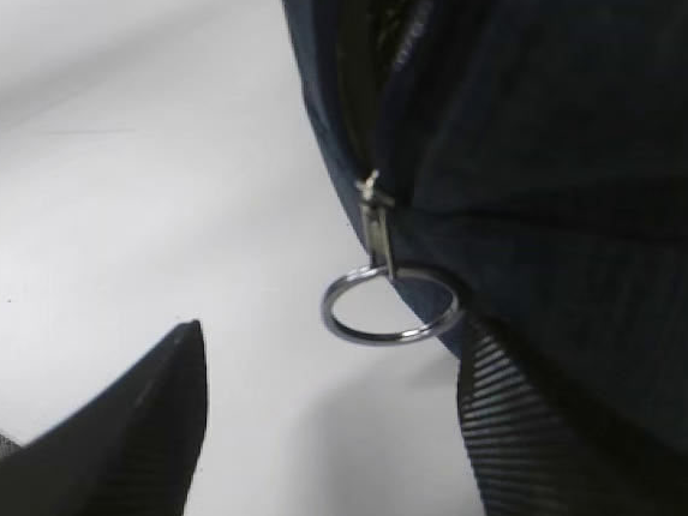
Less than 200 mm from the camera: is that where the surface at (147,79) is? Answer: no
Less than 50 mm from the camera: is that where the surface at (645,289) is? Answer: no
Less than 200 mm from the camera: is that where the surface at (143,70) is? Answer: no
Less than 280 mm from the camera: is that where the surface at (202,385) is? Answer: yes
Less than 150 mm from the camera: is that where the surface at (172,115) is? Answer: no
Less than 350 mm from the camera: is that where the surface at (383,301) is? Answer: yes
Guess how far the surface at (485,343) is from the lens. Answer in mm. Answer: 106 mm
